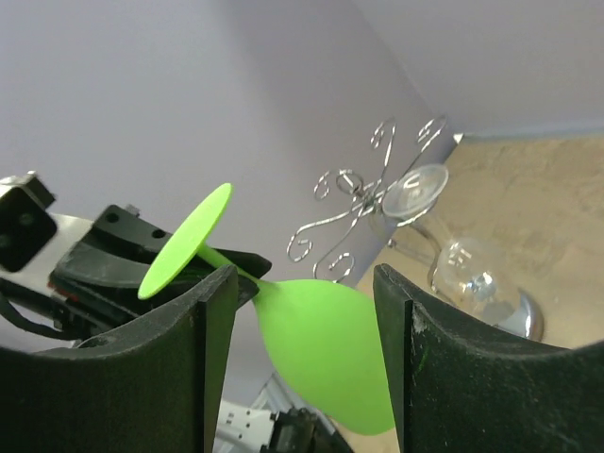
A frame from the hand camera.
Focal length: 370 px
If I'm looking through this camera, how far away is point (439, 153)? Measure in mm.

Around 979 millimetres.

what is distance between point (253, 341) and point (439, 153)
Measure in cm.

Just about 67.6 centimetres.

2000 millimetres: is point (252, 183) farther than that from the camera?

no

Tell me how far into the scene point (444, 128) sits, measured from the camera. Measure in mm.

Somewhere near 975 millimetres.

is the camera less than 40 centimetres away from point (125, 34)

no

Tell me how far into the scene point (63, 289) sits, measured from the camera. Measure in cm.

The depth is 22.5 centimetres.

